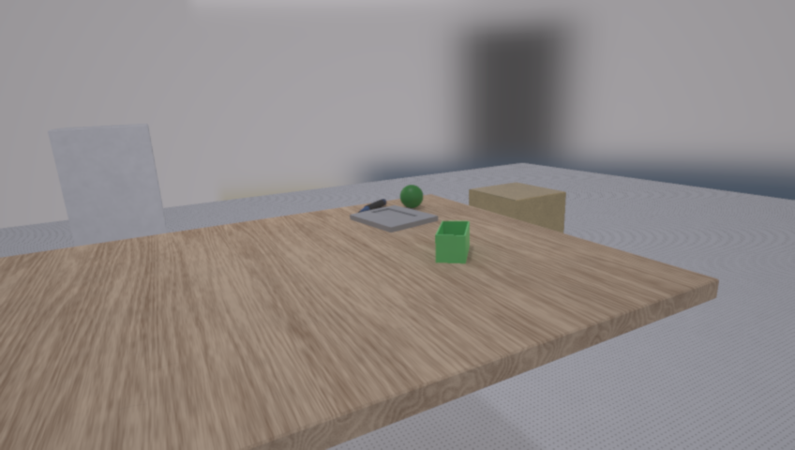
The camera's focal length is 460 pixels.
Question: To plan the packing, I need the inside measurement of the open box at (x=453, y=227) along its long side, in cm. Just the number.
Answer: 8

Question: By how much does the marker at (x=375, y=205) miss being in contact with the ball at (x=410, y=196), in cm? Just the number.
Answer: 4

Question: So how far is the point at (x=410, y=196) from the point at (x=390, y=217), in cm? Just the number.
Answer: 12

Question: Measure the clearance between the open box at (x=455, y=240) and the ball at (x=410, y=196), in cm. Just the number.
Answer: 28

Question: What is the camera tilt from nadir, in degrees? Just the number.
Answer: 75

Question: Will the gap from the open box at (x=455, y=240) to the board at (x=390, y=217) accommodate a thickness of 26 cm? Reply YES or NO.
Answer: NO

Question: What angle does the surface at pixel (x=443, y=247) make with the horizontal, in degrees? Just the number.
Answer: 90

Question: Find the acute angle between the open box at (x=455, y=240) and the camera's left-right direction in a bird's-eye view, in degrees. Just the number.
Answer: 77

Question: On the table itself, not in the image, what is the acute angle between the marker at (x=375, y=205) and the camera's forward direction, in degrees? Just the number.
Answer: 28

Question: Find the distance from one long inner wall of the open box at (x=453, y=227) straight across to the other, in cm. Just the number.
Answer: 4

